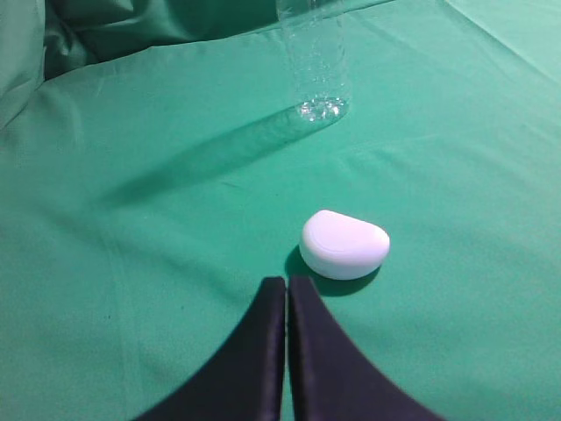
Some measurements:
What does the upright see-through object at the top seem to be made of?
It seems to be made of clear plastic or glass.
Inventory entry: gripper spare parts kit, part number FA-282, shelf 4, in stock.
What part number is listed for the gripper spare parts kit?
The part number listed is FA-282.
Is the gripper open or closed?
It looks closed
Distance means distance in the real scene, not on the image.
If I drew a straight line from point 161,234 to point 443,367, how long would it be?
~23.1 centimetres
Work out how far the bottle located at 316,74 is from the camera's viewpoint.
40.5 centimetres from the camera.
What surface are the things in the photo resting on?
A green cloth
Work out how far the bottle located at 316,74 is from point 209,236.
Roughly 18.3 centimetres.
